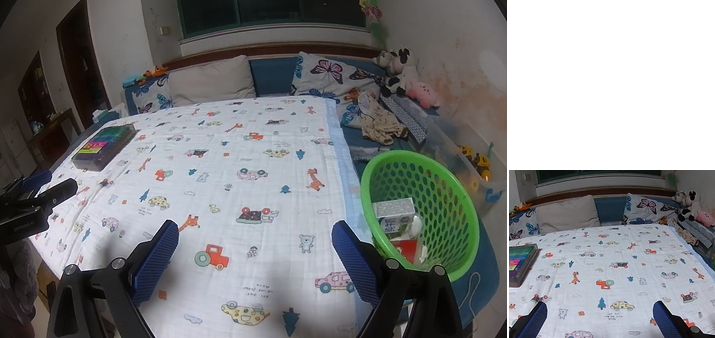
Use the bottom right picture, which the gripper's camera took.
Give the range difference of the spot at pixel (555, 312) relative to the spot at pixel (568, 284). -3.1 inches
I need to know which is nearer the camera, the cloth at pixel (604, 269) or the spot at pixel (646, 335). The spot at pixel (646, 335)
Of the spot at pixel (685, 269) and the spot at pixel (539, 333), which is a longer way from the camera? The spot at pixel (685, 269)
